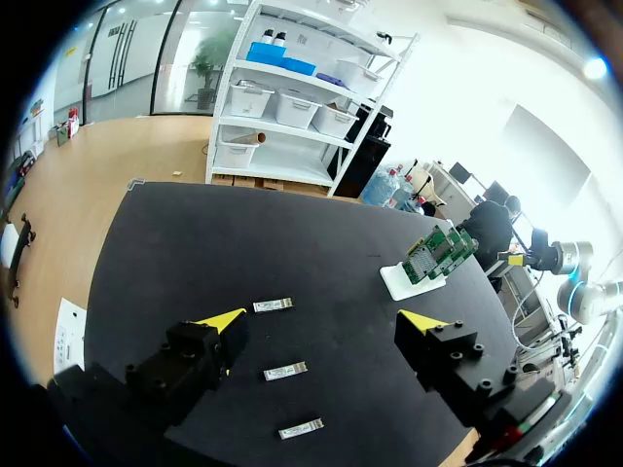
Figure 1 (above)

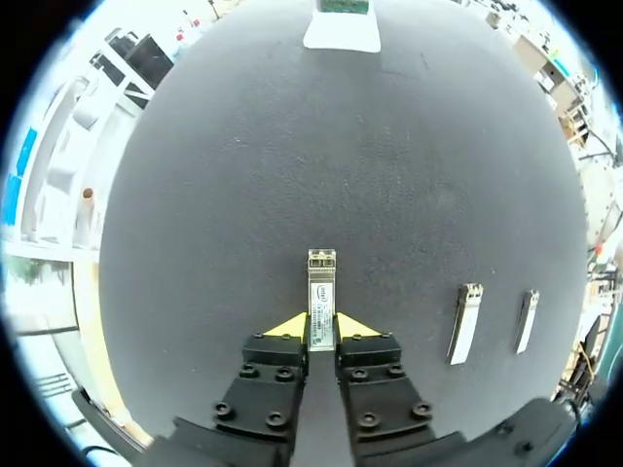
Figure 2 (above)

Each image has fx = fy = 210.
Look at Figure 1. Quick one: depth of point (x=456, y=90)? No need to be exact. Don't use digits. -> one hundred seventy-two centimetres
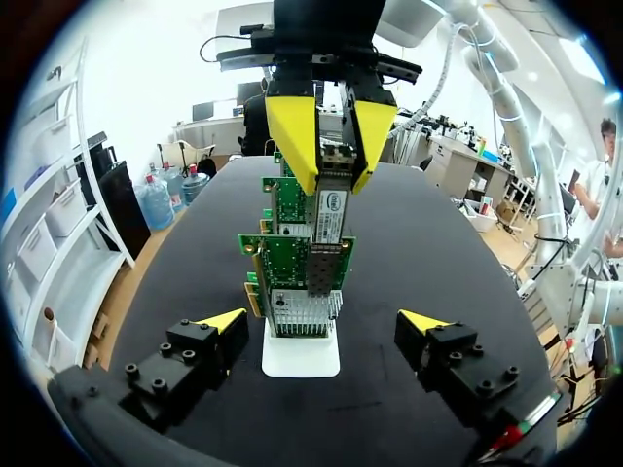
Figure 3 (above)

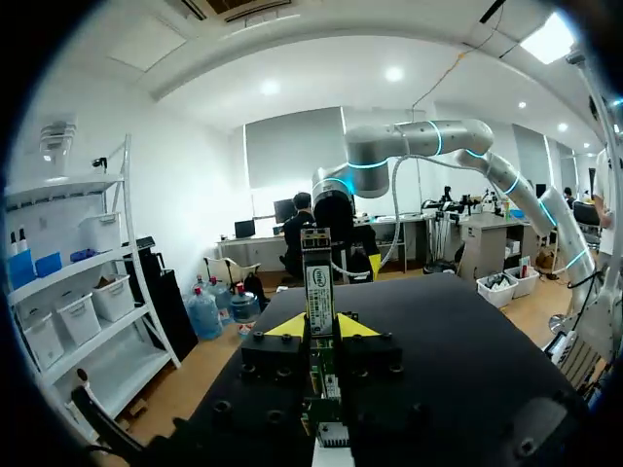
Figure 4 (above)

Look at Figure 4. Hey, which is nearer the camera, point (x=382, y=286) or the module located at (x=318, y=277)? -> the module located at (x=318, y=277)
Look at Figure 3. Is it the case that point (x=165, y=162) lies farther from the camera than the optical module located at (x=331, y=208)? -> yes
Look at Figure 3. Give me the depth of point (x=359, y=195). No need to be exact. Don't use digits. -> forty-seven centimetres
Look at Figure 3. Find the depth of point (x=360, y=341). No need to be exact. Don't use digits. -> twenty-one centimetres
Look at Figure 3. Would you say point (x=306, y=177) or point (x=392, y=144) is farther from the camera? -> point (x=392, y=144)
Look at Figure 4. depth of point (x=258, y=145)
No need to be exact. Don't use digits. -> three hundred four centimetres
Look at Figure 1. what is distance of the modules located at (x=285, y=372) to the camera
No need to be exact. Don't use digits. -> twenty-one centimetres
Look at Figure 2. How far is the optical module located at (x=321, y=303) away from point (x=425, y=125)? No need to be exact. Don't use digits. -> fifteen centimetres
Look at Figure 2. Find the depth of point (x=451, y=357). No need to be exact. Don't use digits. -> ten centimetres
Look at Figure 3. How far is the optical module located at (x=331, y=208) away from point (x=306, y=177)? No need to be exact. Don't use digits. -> two centimetres
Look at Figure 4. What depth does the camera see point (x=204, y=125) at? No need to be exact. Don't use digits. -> two hundred thirty-six centimetres
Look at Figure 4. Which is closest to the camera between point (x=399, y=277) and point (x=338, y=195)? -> point (x=338, y=195)
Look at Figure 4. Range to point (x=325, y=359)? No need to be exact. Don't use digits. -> twenty-one centimetres
